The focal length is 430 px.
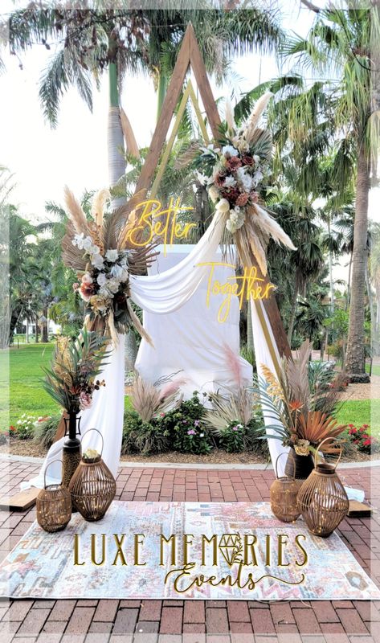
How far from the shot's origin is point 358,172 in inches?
370

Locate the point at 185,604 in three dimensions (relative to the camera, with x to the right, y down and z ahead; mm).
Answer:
(-28, 1622, 2447)

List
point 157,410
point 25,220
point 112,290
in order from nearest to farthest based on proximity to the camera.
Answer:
point 112,290, point 157,410, point 25,220

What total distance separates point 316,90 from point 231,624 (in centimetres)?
895

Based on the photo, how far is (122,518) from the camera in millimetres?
3385

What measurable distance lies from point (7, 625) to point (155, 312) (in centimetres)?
249

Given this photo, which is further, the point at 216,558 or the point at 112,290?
the point at 112,290

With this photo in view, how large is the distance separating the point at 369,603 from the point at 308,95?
856 cm

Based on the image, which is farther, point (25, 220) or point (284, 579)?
point (25, 220)

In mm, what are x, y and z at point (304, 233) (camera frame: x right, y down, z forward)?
(2864, -2193, 10648)

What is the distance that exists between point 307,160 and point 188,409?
6524 mm

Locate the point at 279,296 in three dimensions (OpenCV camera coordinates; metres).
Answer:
(2.69, -0.74, 12.89)

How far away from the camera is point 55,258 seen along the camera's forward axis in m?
19.4

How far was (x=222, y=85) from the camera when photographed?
12078mm

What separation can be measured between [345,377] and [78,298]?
10.0 metres

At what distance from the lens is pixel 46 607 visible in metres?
2.42

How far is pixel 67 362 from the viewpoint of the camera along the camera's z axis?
338 cm

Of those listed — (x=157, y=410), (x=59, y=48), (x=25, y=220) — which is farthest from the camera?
(x=25, y=220)

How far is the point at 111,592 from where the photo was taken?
8.28ft

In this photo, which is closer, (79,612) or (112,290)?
(79,612)

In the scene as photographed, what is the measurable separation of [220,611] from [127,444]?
2997 mm

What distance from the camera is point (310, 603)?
2477 millimetres

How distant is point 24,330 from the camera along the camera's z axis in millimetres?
41656
